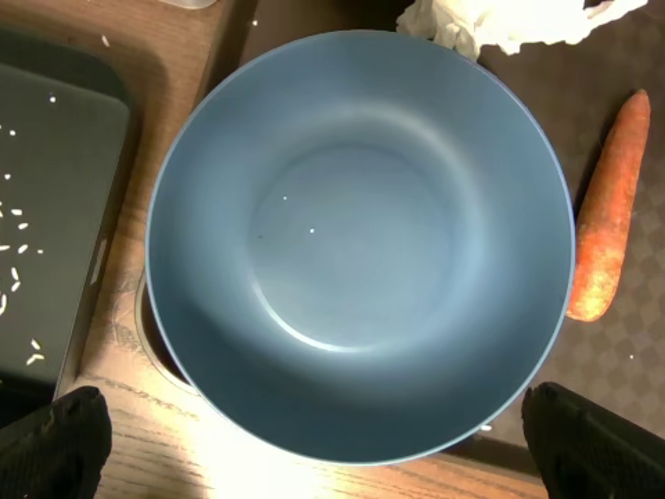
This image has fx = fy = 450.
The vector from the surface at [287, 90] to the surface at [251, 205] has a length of six centimetres.
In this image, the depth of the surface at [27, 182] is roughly twenty-three centimetres.
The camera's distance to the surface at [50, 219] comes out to twenty-three centimetres.
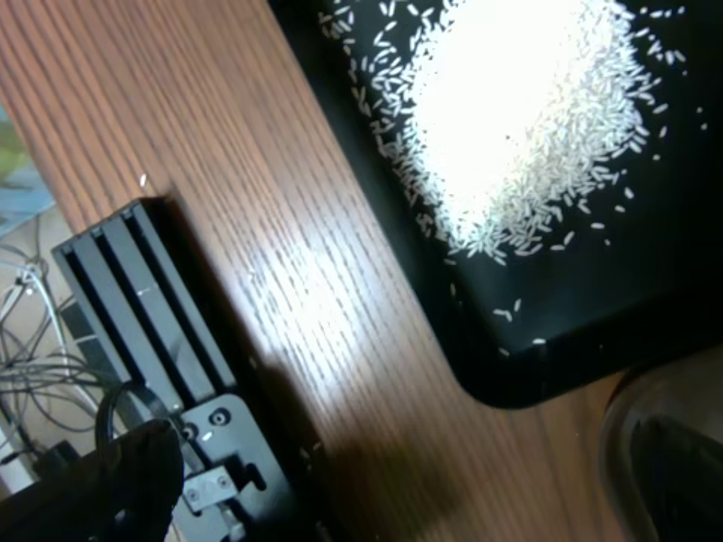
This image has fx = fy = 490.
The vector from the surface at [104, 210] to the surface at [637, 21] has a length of twenty-eight centimetres.
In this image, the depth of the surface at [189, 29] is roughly twenty-five centimetres.
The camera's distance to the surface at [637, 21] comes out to twenty centimetres.
